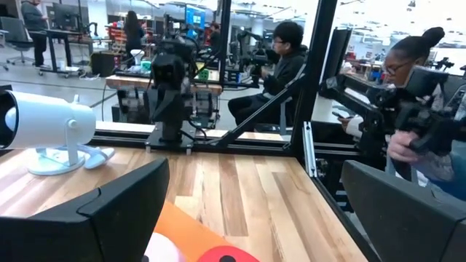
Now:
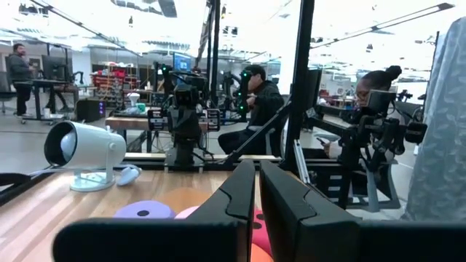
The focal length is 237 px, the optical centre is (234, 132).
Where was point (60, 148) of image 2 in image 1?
[5, 124]
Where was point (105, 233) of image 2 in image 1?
on the gripper
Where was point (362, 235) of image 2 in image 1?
on the gripper
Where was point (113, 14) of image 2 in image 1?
out of view
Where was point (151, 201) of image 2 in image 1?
hidden
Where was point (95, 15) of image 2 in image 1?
out of view
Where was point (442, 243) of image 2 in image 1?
on the gripper
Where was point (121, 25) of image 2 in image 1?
out of view
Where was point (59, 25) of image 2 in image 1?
out of view
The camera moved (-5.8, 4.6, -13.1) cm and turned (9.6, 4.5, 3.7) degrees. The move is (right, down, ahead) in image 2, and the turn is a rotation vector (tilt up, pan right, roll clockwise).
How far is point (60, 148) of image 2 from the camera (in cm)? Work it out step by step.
In image 1: (5, 124)
Lens distortion: small
With the camera's turn undone = (5, 124) rotated by (-9.6, -4.5, -3.7) degrees = (-37, 182)
Parallax in x = -37 - 60 = -97 px
Pixels from centre = -37 - 234 = -271 px
Depth = (focal length * move right - pixels from centre * move ahead) / parallax = (237 * (-5.8) - (-271) * (-13.1)) / (-97) = (-1374.6 - 3550.1) / (-97) = -4924.7 / (-97) = 50.8 cm
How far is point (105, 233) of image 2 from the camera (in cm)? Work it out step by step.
In image 1: it moves with the camera, so can't triangulate
Depth ~ 3.5 cm
